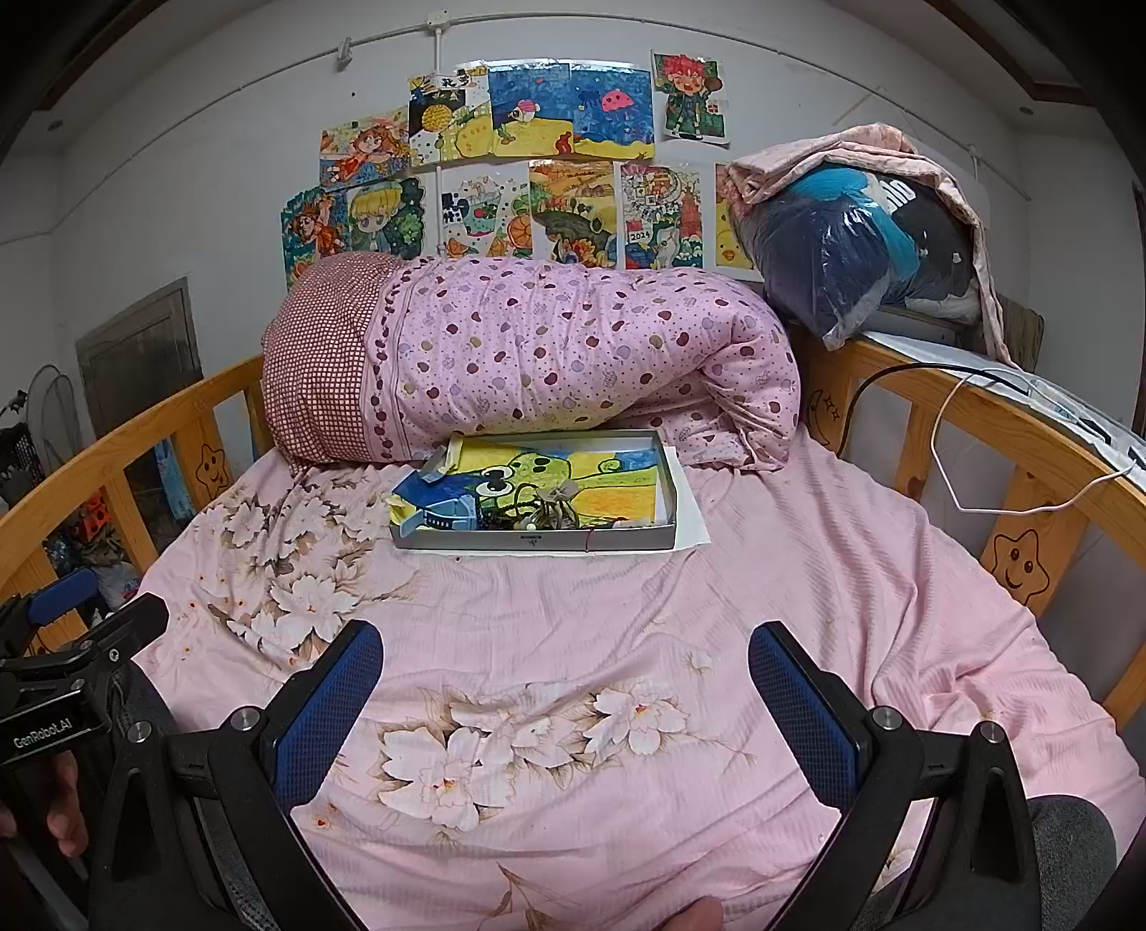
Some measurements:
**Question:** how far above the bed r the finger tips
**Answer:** 20.1cm

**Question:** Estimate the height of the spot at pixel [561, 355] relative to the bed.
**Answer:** 16.4cm

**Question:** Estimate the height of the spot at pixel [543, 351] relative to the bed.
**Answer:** 17.1cm

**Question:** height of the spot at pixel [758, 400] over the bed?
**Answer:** 10.1cm

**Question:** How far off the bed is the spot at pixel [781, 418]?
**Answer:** 8.2cm

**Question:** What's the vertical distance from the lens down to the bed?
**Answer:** 29.8cm

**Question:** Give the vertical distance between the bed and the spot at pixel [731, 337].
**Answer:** 19.0cm

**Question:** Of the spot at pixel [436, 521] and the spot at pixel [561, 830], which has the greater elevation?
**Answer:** The spot at pixel [436, 521]

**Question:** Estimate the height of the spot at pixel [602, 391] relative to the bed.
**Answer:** 11.4cm

